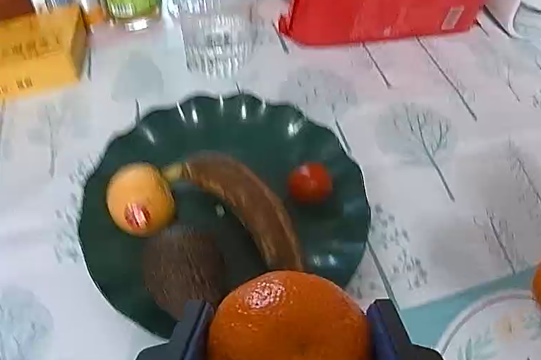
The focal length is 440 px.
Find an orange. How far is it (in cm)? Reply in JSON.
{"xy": [290, 354], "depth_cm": 9.7}
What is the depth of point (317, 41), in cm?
49.3
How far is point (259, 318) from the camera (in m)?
0.10
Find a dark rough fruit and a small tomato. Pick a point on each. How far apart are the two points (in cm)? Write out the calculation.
Dark rough fruit: pixel (184, 275), depth ≈ 28.1 cm
Small tomato: pixel (311, 183), depth ≈ 36.1 cm
Difference across the image ≈ 11.0 cm
Depth difference = 36.1 - 28.1 = 8.0 cm
Straight-line distance = √(difference across the image² + depth difference²) = √(11.0² + 8.0²) = 13.6 cm
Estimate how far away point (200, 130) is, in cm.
40.4
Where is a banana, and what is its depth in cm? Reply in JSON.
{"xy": [247, 211], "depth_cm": 33.3}
